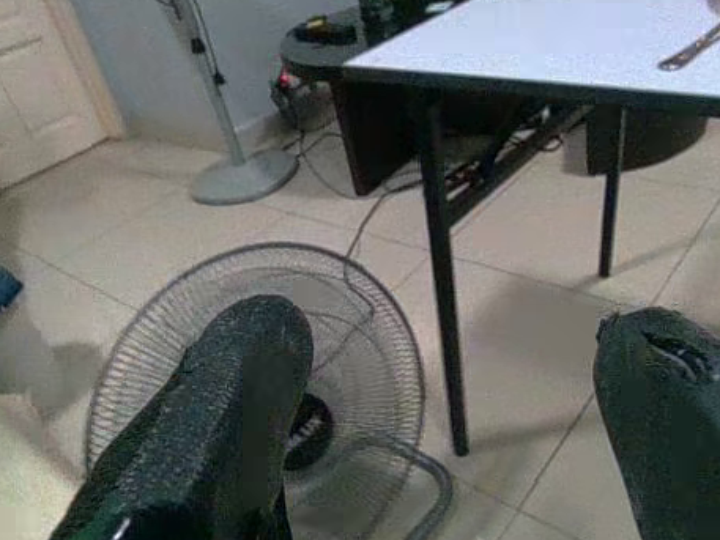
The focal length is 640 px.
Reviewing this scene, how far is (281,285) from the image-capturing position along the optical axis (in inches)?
32.38

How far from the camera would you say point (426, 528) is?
3.179 feet

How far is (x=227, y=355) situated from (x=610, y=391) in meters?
0.055

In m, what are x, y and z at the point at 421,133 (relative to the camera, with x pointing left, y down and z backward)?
(-0.073, -0.161, -0.762)

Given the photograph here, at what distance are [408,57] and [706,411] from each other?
2.263 feet

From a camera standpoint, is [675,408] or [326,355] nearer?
[675,408]

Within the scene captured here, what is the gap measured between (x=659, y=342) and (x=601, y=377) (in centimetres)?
1.9

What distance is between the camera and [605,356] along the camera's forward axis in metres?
0.095

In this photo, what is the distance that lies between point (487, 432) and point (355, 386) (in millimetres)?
349

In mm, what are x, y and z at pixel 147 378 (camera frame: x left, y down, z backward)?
(239, 123, -746)

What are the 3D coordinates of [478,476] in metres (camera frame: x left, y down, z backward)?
(-0.193, 0.336, -1.036)

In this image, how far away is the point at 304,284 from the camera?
833mm

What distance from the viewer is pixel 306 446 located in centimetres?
76.5

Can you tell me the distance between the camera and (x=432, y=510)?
0.991m

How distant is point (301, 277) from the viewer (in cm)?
83.3

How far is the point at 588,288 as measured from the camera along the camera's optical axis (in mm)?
1349

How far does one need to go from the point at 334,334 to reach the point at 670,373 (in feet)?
2.577

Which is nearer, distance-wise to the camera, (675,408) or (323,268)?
(675,408)

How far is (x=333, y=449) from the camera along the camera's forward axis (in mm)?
824

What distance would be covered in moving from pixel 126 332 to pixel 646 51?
1.970ft
